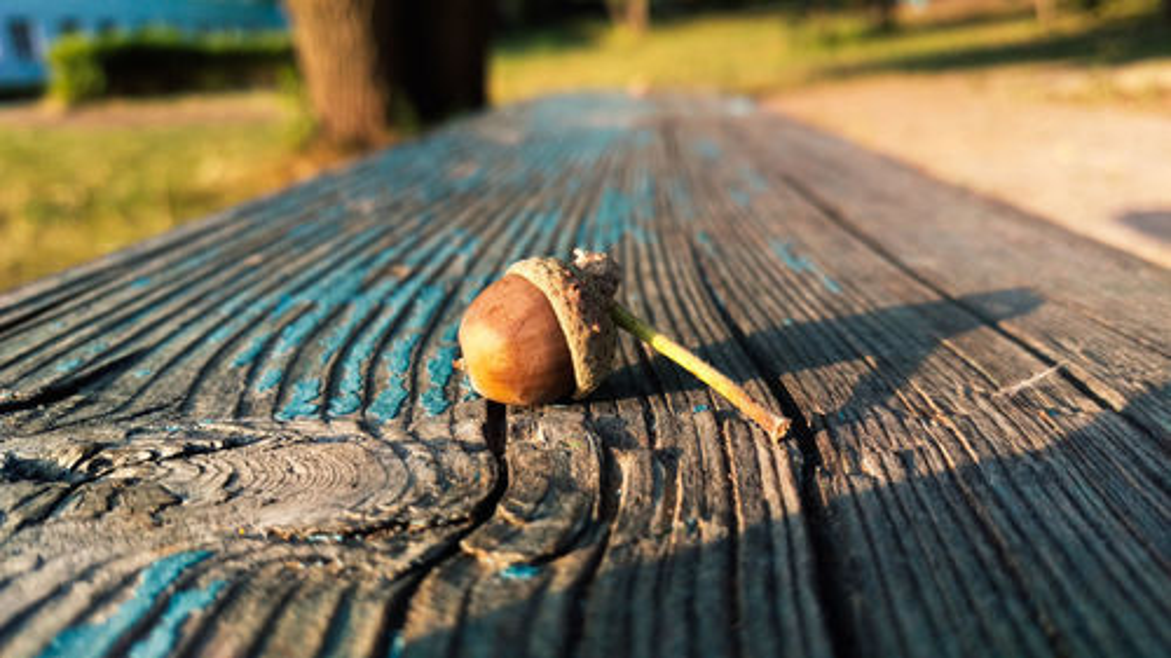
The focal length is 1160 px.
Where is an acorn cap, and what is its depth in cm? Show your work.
Location: (579, 307)
Opposite edges: (560, 261), (600, 382)
Apparent size = √((600 - 560)² + (382 - 261)²) = 127 px
Actual size ≈ 1.6 cm
Depth = focal length × actual size / apparent size = 1160 × 1.6 / 127 = 14.6 cm
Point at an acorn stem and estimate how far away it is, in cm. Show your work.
Location: (701, 371)
Opposite edges: (610, 307), (785, 432)
Apparent size = √((785 - 610)² + (432 - 307)²) = 215 px
Actual size ≈ 2.7 cm
Depth = focal length × actual size / apparent size = 1160 × 2.7 / 215 = 14.6 cm
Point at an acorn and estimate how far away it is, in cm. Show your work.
Location: (567, 336)
Opposite edges: (464, 312), (788, 420)
Apparent size = √((788 - 464)² + (420 - 312)²) = 342 px
Actual size ≈ 4.3 cm
Depth = focal length × actual size / apparent size = 1160 × 4.3 / 342 = 14.6 cm
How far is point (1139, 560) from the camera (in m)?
0.115
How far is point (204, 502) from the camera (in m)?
0.124
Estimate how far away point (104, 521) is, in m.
0.120
